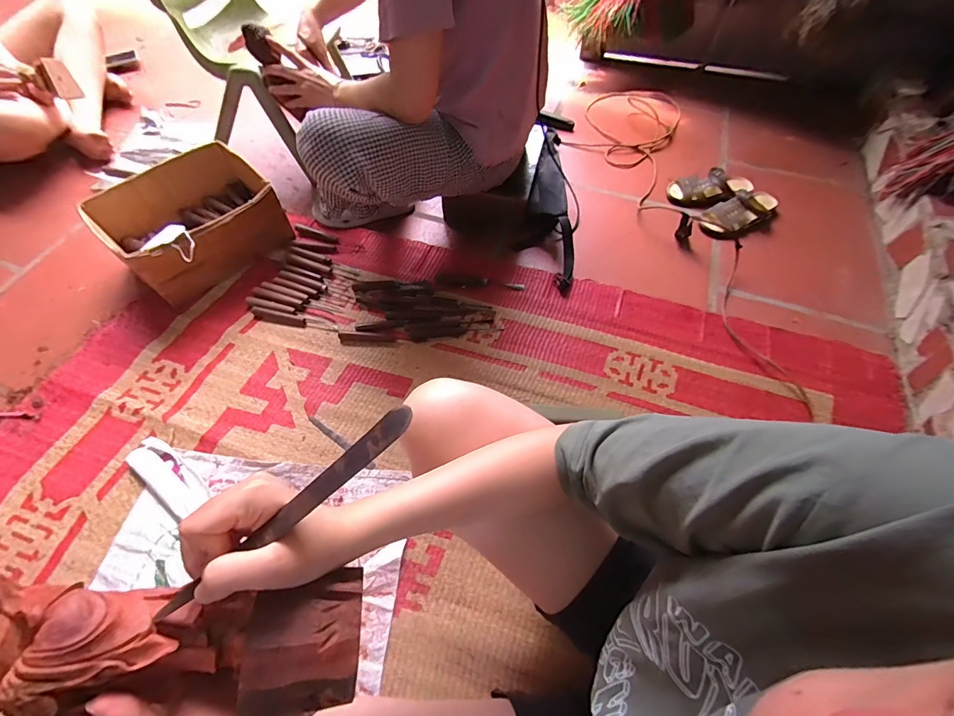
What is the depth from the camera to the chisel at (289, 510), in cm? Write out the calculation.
Opposite edges: (160, 621), (410, 408)
Physical span across the view ≈ 20.9 cm
Apparent span = √((410 - 160)² + (621 - 408)²) = 328 px
Focal length ≈ 410 px
Distance from the camera = focal length × physical span / apparent span = 410 × 20.9 / 328 = 26.1 cm
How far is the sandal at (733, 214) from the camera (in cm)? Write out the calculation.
Opposite edges: (705, 234), (775, 197)
Physical span across the view ≈ 20.3 cm
Apparent span = √((775 - 705)² + (234 - 197)²) = 79 px
Distance from the camera = focal length × physical span / apparent span = 410 × 20.3 / 79 = 105.4 cm
